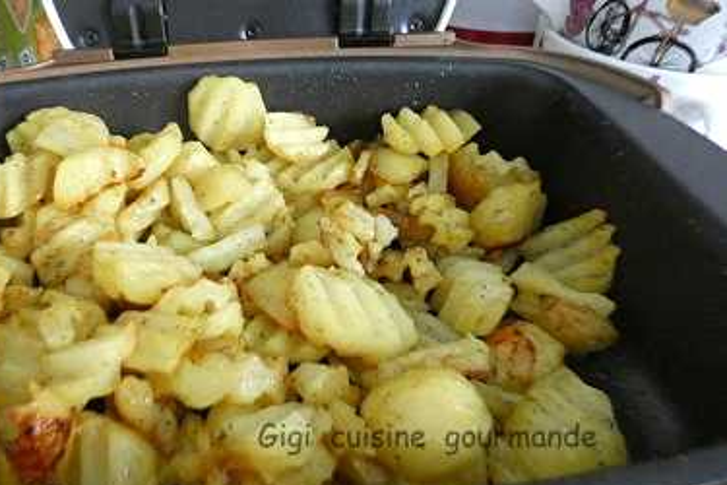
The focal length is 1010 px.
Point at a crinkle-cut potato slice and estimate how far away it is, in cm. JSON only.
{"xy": [553, 429], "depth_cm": 32.8}
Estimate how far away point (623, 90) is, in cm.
42.9
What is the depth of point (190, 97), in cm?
45.5
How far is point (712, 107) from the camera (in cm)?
47.1
